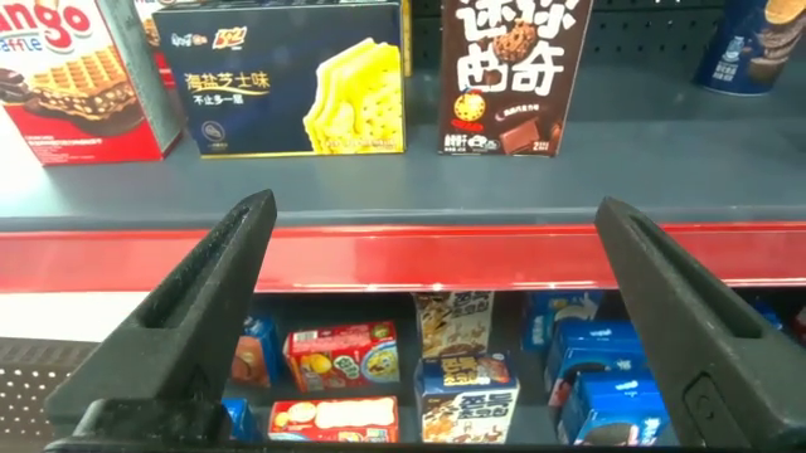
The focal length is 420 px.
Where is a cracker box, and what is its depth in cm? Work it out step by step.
Pixel: (513, 39)
Edge pixels: (440, 76), (573, 78)
Apparent size = √((573 − 440)² + (78 − 76)²) = 133 px
Actual size ≈ 9.0 cm
Depth = focal length × actual size / apparent size = 420 × 9.0 / 133 = 28.4 cm
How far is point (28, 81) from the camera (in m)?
0.29
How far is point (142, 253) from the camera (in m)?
0.27
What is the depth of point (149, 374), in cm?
6.7
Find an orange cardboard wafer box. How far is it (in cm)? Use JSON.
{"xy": [82, 89], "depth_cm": 29.2}
